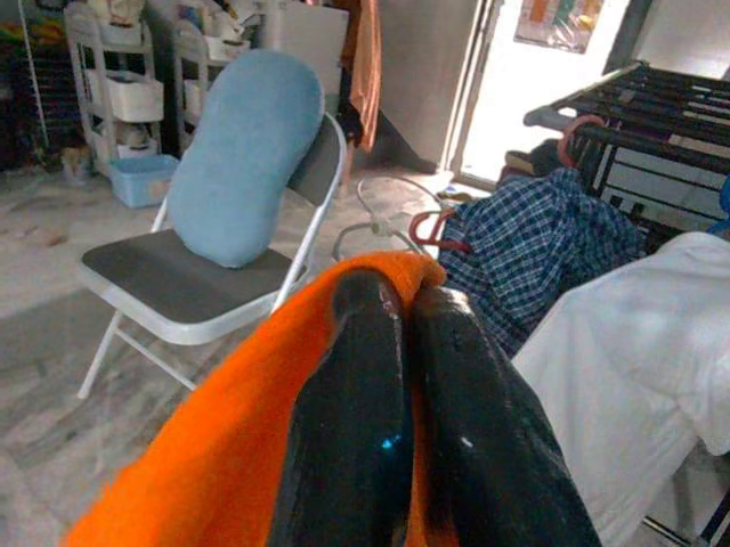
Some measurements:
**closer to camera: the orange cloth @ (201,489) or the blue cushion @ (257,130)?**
The orange cloth.

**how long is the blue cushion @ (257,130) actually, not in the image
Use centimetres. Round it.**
~46 centimetres.

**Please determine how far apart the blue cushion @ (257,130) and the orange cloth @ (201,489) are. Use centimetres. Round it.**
~95 centimetres.

